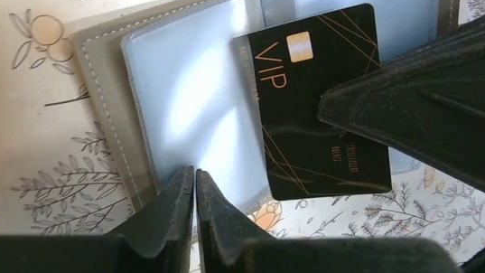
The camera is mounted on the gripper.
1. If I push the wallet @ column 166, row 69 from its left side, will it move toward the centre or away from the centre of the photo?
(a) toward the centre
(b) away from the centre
(a) toward the centre
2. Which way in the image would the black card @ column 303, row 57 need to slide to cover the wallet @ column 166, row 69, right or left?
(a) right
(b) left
(b) left
